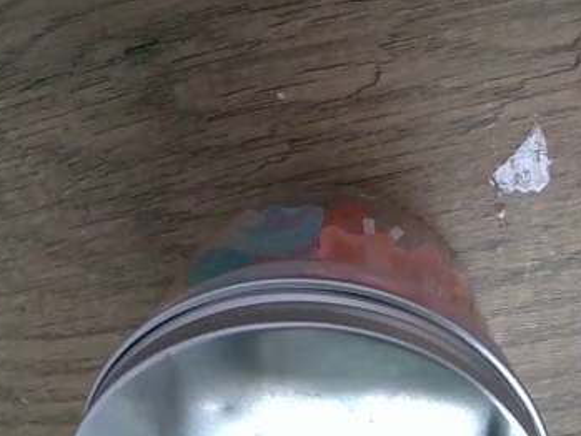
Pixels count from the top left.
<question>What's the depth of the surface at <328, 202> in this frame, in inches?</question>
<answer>6.1</answer>
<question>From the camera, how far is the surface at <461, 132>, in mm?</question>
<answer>152</answer>
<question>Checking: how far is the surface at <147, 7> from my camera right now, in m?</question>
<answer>0.149</answer>
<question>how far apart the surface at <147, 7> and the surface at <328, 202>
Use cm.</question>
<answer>5.9</answer>
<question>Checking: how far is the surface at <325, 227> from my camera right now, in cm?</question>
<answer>14.0</answer>
